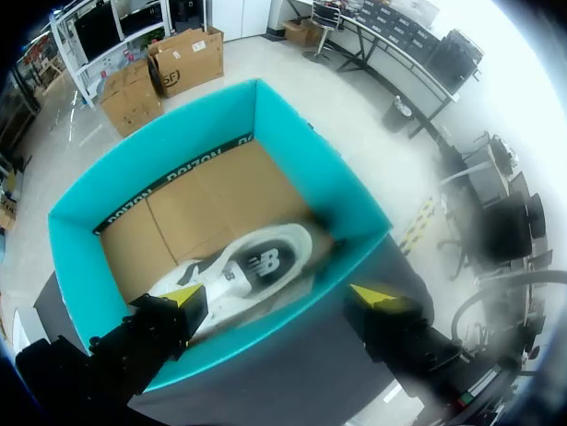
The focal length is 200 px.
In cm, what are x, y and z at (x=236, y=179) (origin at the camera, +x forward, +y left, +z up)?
(35.0, 8.7, 6.2)

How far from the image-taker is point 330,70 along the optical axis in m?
1.821

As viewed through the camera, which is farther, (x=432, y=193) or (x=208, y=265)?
(x=432, y=193)

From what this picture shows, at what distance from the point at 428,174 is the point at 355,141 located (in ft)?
2.993

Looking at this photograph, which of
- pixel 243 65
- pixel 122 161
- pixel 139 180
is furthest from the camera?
pixel 243 65

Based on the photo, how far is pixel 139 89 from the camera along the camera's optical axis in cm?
88.6

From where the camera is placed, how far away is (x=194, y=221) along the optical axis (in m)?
0.316

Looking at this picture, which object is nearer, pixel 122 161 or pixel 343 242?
pixel 122 161

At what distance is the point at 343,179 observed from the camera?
0.772 feet

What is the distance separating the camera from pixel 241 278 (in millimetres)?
220

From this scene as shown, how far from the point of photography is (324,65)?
1832mm

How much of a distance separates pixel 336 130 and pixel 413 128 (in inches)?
45.68

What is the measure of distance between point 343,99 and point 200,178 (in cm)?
187.6

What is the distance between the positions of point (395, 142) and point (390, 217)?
828mm

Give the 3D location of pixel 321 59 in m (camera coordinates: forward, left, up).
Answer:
(1.888, -0.497, 1.965)

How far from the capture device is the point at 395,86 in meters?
1.840

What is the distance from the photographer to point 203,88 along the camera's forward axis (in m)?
1.401

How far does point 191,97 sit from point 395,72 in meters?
2.408

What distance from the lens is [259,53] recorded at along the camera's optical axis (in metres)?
1.715

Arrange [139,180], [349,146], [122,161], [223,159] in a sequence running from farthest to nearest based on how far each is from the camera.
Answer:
[349,146] > [223,159] > [139,180] > [122,161]

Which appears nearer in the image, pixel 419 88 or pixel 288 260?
pixel 288 260

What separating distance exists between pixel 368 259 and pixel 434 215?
166.8 centimetres

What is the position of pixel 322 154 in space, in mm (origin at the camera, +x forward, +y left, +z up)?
(242, -51, 76)
